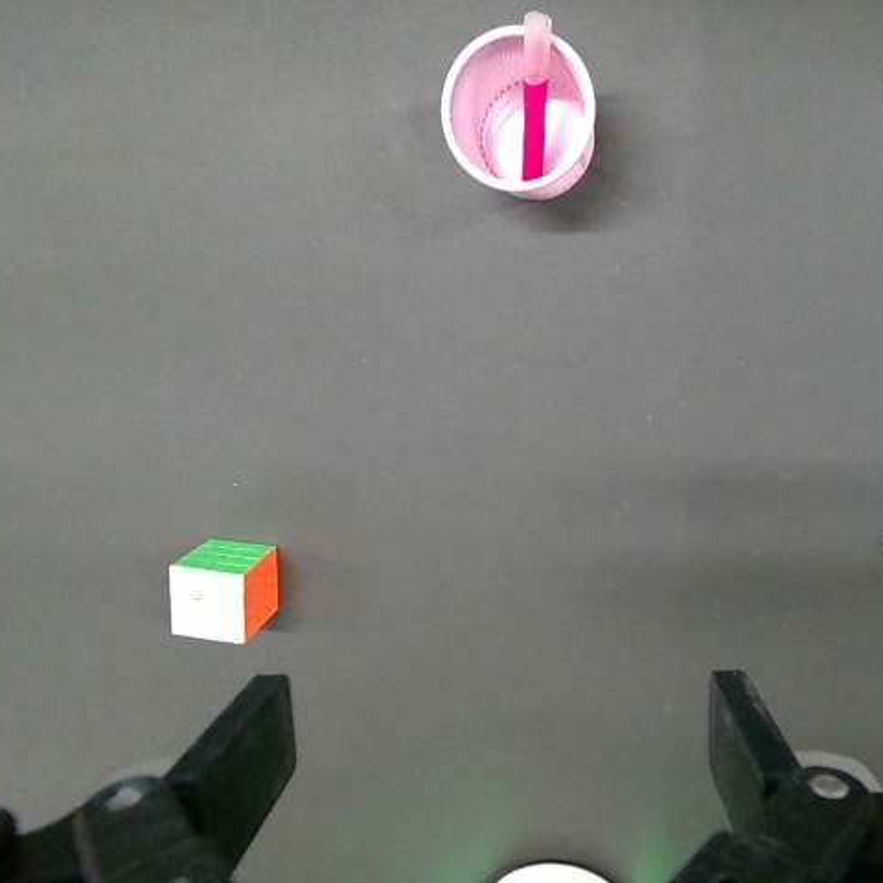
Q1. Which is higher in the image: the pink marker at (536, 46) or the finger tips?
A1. the pink marker at (536, 46)

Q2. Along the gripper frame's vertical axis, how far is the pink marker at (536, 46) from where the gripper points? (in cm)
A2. 26.9 cm up

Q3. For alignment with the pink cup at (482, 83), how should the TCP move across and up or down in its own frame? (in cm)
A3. 3.2 cm left, then 26.8 cm up

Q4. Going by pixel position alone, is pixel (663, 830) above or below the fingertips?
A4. below

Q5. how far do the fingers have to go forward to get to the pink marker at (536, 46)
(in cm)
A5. 26.3 cm

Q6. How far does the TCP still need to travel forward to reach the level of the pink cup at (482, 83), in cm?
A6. 31.0 cm

